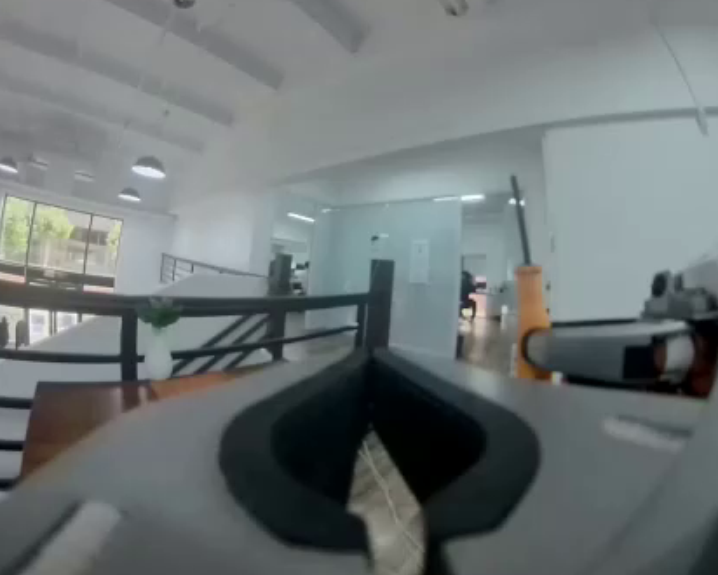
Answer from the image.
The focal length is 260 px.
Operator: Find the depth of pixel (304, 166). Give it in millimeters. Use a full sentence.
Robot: Pixel (304, 166) appears at a camera distance of 2632 millimeters.
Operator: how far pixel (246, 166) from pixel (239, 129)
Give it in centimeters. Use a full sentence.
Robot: The 3D distance between pixel (246, 166) and pixel (239, 129) comes to 98.1 centimeters.
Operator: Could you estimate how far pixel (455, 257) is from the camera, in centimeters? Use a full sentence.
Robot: The camera sees pixel (455, 257) at a depth of 375.2 centimeters.
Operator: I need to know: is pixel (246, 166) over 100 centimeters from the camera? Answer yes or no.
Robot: Yes.
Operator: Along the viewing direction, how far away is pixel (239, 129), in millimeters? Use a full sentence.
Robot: Along the camera's viewing axis, pixel (239, 129) is 3730 millimeters out.
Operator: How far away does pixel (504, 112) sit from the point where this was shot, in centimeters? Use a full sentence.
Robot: Along the camera's viewing axis, pixel (504, 112) is 136.7 centimeters out.
